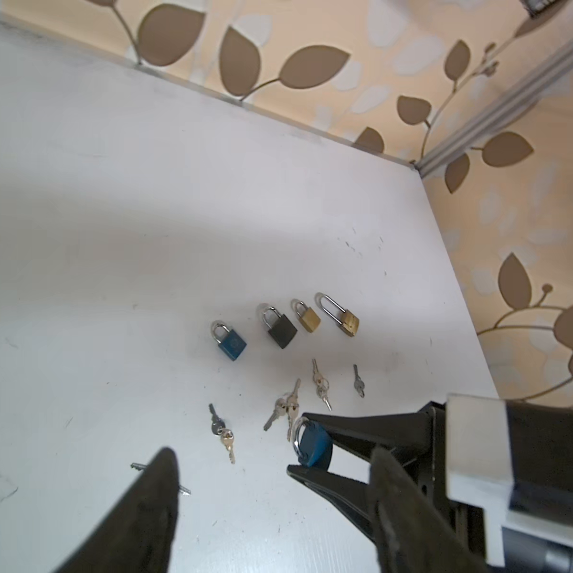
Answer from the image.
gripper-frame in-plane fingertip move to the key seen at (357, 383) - right 12 centimetres; down 23 centimetres
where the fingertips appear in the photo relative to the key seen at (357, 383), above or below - below
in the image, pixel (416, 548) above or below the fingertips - below
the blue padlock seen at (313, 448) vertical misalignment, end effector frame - down 8 centimetres
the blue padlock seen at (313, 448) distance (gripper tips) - 11 centimetres
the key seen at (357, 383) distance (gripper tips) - 38 centimetres
